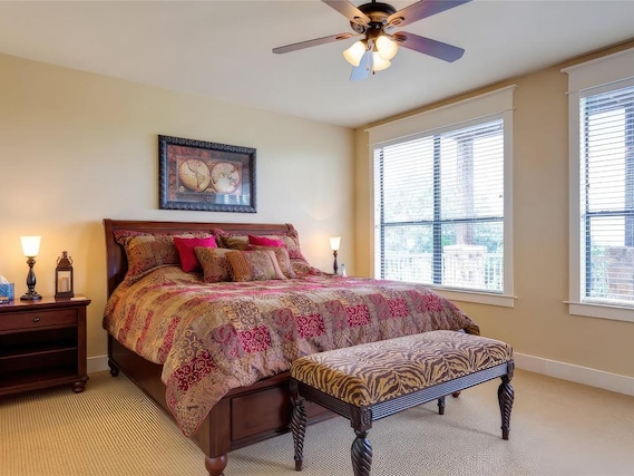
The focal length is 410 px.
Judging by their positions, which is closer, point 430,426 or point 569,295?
point 430,426

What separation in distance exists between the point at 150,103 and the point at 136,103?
13 centimetres

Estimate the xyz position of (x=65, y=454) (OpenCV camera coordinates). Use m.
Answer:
(-1.37, 1.18, 2.27)

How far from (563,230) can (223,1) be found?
3164mm

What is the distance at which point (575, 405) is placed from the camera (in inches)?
114

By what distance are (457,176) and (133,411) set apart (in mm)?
3648

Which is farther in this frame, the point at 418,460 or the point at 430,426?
the point at 430,426

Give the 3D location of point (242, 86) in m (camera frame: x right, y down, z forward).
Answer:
(-0.73, -1.47, 4.04)

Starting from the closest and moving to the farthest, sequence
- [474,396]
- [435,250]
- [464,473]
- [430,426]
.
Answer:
[464,473] → [430,426] → [474,396] → [435,250]

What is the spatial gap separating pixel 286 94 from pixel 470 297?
280cm

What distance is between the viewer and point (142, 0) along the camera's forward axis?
2603mm

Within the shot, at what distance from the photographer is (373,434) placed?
8.18 feet

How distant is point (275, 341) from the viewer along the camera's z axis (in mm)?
2210

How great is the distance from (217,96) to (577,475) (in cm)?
420

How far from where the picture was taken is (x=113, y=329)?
11.0ft

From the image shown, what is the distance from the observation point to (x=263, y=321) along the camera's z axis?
2205mm

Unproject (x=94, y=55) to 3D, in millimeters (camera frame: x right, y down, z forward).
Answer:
(-1797, -1474, 3368)

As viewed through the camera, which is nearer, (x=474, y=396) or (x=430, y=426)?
(x=430, y=426)

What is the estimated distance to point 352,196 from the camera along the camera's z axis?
18.5ft

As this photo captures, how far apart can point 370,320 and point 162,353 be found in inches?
49.0

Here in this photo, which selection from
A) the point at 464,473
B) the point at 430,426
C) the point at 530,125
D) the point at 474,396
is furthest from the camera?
the point at 530,125

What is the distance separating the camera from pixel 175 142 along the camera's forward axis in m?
4.13

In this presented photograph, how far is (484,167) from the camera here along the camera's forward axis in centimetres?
414
